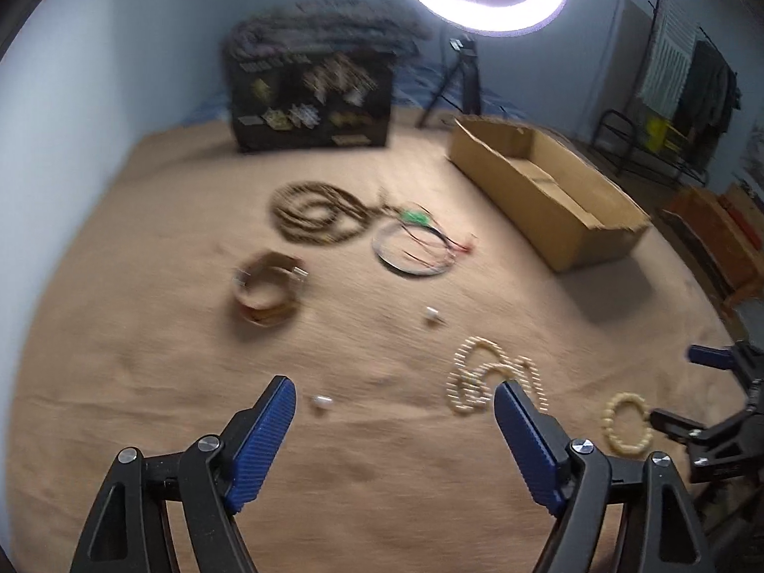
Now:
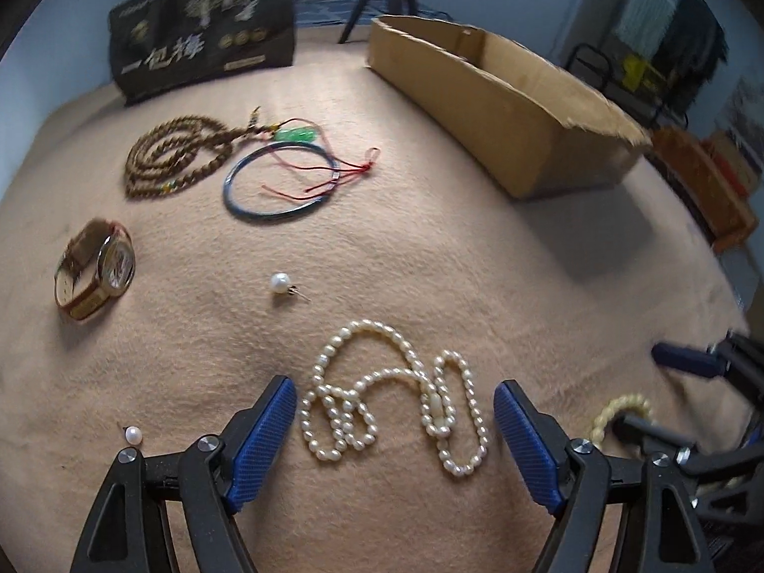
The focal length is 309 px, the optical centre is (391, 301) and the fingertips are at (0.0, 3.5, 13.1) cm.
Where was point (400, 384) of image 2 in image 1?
[498, 372]
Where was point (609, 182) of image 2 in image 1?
[621, 255]
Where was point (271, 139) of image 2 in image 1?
[398, 216]
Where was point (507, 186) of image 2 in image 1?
[551, 263]
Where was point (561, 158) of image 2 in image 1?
[586, 246]
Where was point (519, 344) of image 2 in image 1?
[559, 356]
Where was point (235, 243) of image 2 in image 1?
[394, 287]
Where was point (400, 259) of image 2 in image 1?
[494, 306]
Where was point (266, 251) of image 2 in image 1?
[416, 294]
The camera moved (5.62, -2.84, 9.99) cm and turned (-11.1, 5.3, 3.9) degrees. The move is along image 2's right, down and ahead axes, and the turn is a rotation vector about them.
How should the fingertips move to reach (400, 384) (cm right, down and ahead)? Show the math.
Same point in image 1: (498, 372)
Lens distortion: small
With the camera's turn undone = (498, 372) rotated by (11.1, -5.3, -3.9) degrees = (467, 304)
Shift in y = 304 - 384 = -80 px
Pixels from centre = 304 - 301 = 3 px
Depth = (focal length * move down - pixels from centre * move ahead) / shift = (309 * (-2.84) - 3 * 9.99) / (-80) = (-877.56 - 29.97) / (-80) = -907.53 / (-80) = 11.3 cm
Right of the camera = (x - centre x) * depth / focal length = (400 - 391) * 11.3 / 309 = 0.3 cm
Down from the camera = (y - centre y) * depth / focal length = (384 - 301) * 11.3 / 309 = 3.0 cm
From the fingertips = (right, down, depth) - fingertips = (0.3, 3.0, 11.3) - (0.0, 3.5, 13.1) = (0.3, -0.5, -1.8) cm
Between the fingers? yes
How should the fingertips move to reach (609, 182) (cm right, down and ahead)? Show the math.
Same point in image 1: (621, 255)
Lens distortion: too large to triangulate
Depth ~ 20.8 cm
Right of the camera ~ 19.4 cm
Down from the camera ~ -10.6 cm
From the fingertips = (right, down, depth) - fingertips = (19.4, -10.6, 20.8) - (0.0, 3.5, 13.1) = (19.4, -14.1, 7.7) cm
Between the fingers? no
